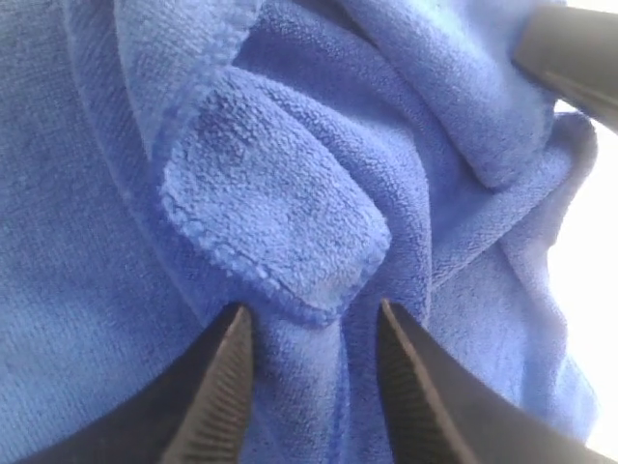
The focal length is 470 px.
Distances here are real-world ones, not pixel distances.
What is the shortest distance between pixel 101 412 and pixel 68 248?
5.0 cm

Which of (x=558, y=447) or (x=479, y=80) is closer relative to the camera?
(x=558, y=447)

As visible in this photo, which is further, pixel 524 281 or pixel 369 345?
pixel 524 281

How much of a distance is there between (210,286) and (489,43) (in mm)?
124

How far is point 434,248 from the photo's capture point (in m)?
0.166

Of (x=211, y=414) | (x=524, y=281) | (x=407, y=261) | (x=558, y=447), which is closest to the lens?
(x=558, y=447)

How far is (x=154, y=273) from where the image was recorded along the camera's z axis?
0.396 ft

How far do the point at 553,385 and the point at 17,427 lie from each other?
0.745ft

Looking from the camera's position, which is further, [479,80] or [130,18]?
[479,80]

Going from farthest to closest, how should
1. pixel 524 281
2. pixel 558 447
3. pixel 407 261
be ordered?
pixel 524 281, pixel 407 261, pixel 558 447

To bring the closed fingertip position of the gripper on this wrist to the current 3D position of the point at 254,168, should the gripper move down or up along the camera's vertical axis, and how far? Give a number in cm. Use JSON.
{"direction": "up", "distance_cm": 4.2}

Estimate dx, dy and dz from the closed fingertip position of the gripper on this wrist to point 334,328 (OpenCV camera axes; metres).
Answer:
(0.006, -0.001, 0.006)

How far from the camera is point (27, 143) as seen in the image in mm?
105

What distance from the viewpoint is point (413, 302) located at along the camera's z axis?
147mm

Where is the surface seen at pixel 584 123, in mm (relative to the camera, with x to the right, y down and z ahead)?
(110, -35, 190)

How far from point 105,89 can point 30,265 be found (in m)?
0.042

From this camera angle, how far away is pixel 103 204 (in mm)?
113

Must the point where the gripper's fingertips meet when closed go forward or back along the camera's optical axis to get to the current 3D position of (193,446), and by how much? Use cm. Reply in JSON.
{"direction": "back", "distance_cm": 3.4}

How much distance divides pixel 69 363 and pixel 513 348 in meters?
0.186

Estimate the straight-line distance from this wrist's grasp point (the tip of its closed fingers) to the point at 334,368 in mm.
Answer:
17

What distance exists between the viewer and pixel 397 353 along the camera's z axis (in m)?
0.110

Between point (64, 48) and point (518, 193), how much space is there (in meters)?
0.155

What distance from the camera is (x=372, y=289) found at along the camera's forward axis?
14.6 cm

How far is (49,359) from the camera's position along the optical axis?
4.23 inches

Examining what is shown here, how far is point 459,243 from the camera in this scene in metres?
0.169

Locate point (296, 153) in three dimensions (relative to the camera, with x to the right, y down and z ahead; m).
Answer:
(-0.003, -0.014, 0.119)

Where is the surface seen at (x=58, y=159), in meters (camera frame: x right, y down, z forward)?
(-0.056, -0.012, 0.108)
